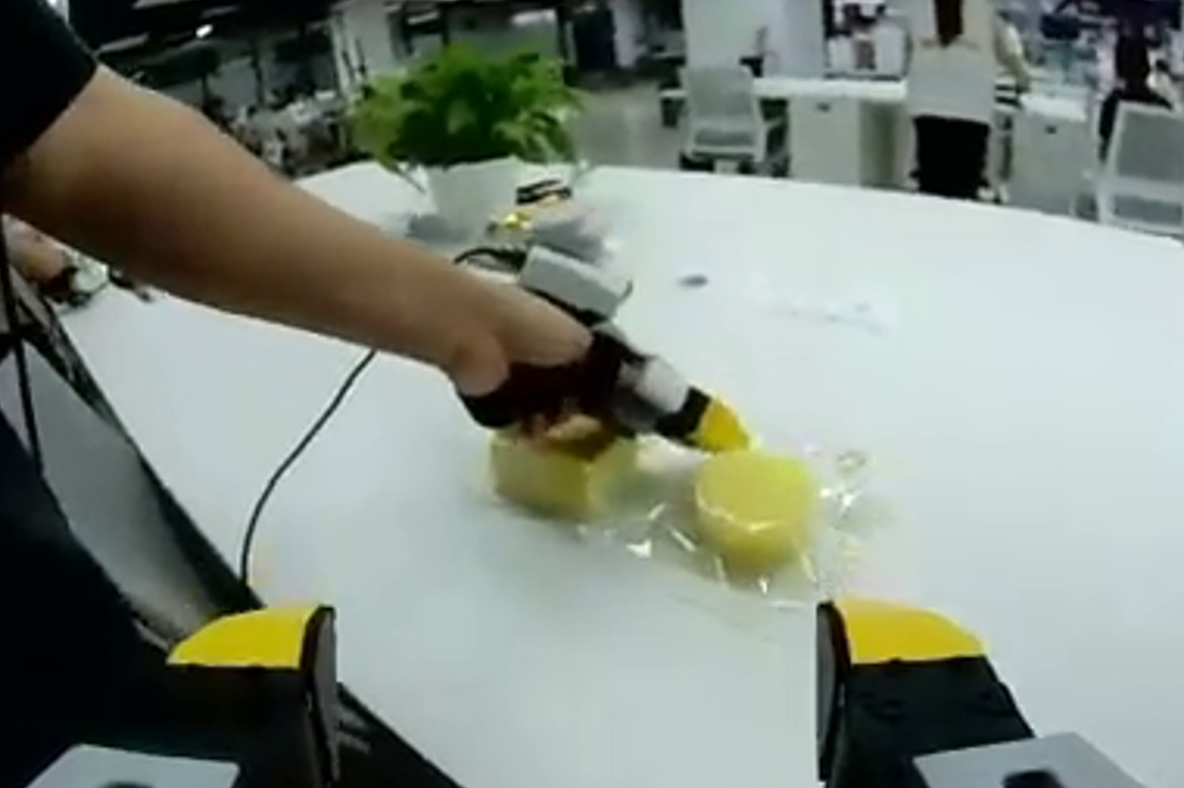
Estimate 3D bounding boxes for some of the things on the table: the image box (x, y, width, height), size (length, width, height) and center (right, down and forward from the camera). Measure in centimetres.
yellow round sponge: [695, 449, 124, 124]; [7.0, 6.5, 4.3]; [9.7, 7.7, 38.7] cm

